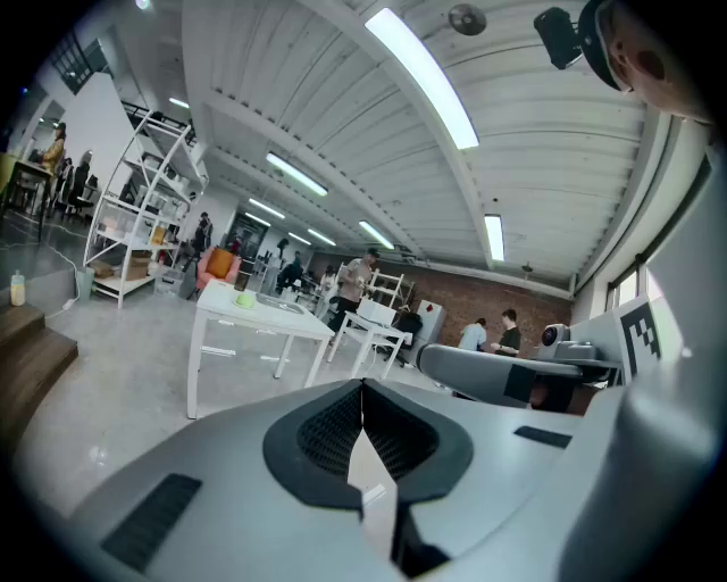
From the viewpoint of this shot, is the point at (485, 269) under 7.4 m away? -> yes
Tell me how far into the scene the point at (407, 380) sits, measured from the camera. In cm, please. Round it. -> 280
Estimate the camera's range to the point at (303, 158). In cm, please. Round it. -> 223
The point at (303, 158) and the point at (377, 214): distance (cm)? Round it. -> 177
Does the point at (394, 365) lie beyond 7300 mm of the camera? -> no
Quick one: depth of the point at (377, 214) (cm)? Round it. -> 341
